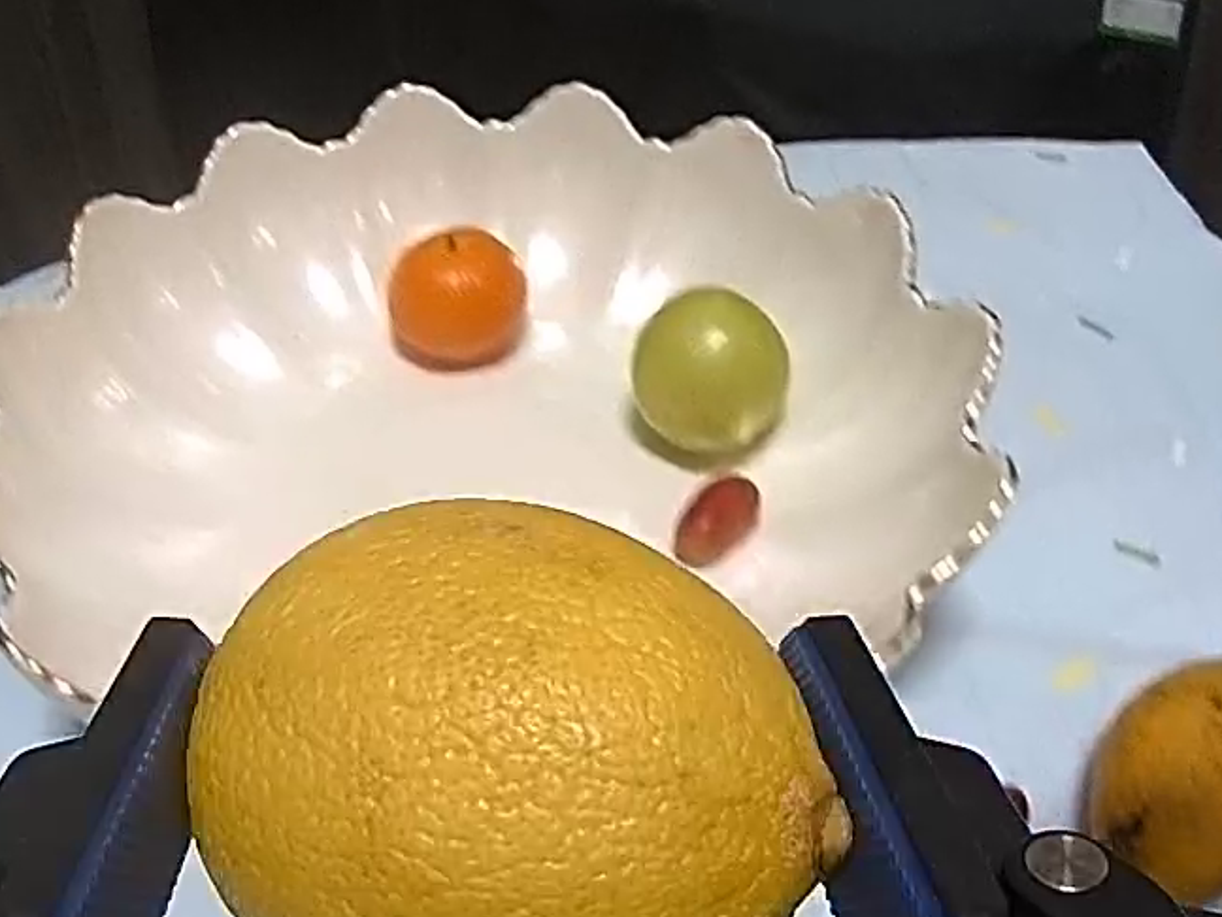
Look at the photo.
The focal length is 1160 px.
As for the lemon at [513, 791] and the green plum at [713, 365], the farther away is the green plum.
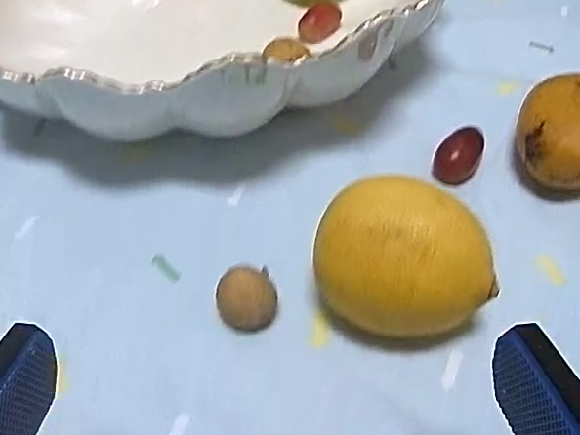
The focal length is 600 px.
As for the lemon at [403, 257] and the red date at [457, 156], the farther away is the red date.
